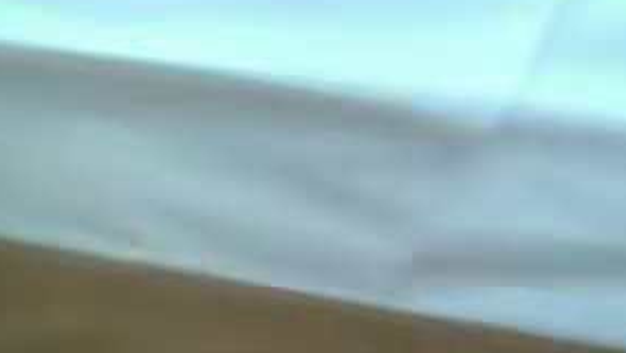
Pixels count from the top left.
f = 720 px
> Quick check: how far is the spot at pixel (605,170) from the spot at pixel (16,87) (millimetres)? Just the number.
356
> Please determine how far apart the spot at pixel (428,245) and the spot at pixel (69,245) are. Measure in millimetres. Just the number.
258
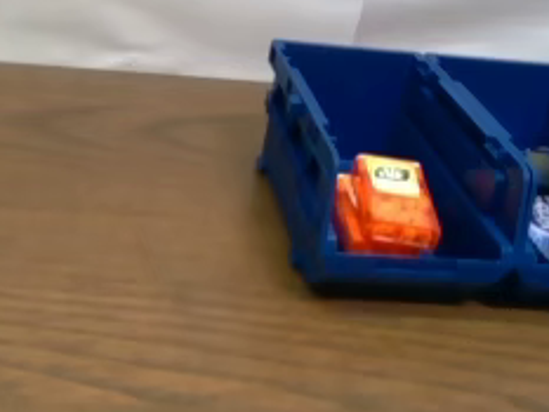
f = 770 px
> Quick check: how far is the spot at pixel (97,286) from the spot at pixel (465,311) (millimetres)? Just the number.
191
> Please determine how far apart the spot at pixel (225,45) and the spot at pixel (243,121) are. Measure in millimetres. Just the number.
76
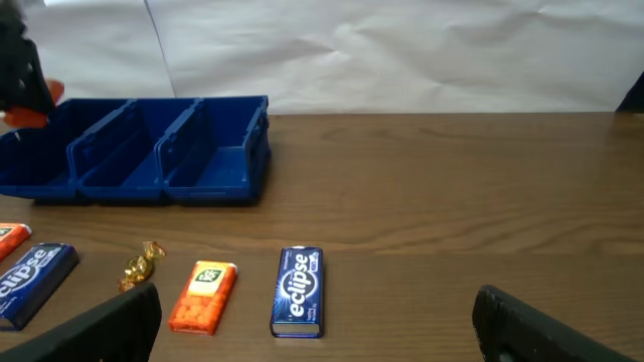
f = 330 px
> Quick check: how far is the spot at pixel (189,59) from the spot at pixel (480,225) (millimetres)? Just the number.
514
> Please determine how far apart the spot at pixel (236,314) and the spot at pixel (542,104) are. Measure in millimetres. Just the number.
614
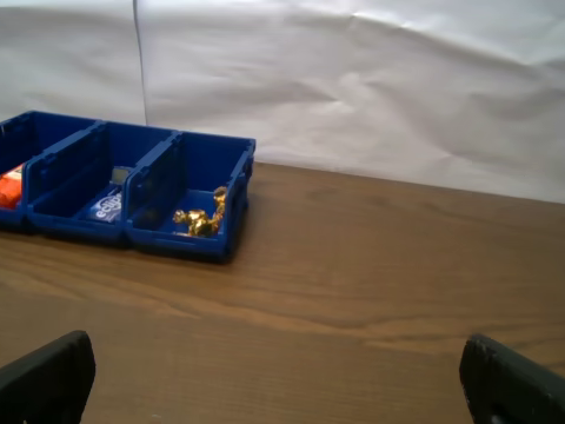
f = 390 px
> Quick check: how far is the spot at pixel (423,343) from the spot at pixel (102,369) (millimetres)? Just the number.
254
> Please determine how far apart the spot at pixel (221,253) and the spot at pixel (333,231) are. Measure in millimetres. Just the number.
156
